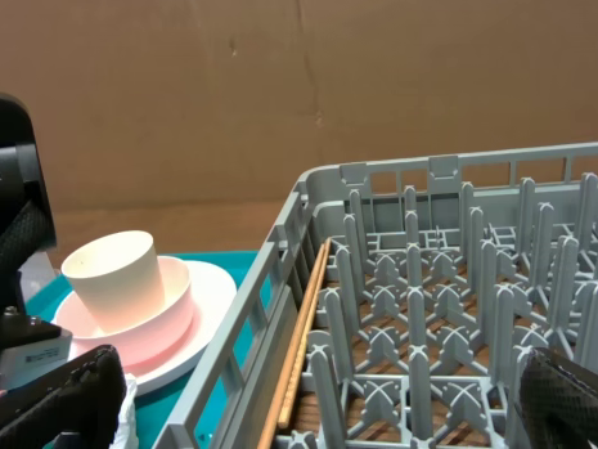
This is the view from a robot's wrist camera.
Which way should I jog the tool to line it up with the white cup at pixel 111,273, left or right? left
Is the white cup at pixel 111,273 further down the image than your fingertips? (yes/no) no
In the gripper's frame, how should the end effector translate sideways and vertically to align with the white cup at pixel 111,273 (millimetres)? 169 millimetres left; 109 millimetres down
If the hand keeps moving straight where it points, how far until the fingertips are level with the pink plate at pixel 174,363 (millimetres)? about 184 millimetres
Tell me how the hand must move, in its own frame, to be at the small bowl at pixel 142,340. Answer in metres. 0.147 metres left; 0.162 metres down; 0.193 metres forward
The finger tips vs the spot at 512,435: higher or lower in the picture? higher
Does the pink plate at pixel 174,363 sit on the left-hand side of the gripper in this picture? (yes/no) yes
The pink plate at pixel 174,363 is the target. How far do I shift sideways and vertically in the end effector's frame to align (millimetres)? 119 millimetres left; 177 millimetres down
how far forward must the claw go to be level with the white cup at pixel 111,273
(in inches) about 8.3 inches
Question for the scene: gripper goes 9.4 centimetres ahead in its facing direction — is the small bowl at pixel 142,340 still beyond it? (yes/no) yes
